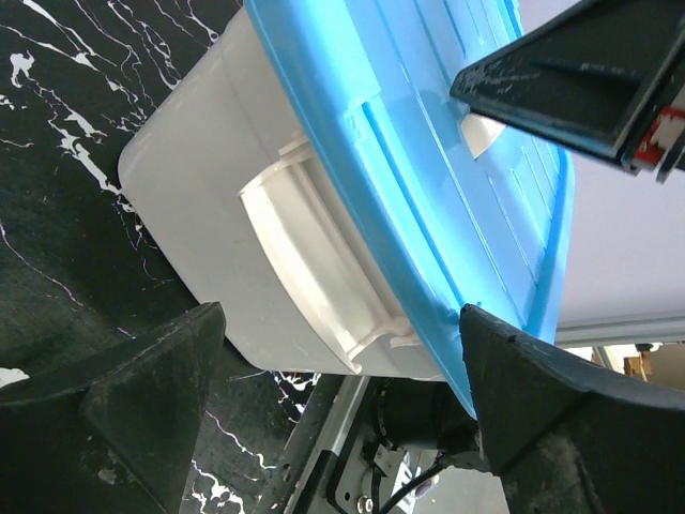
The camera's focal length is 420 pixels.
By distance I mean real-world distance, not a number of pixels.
The distance separating the spot at [106, 185] and the spot at [212, 238] is roughly 3.3 inches.
The spot at [61, 36] sits 9.7 inches from the camera.
The spot at [106, 185] appears at a camera distance of 9.8 inches.
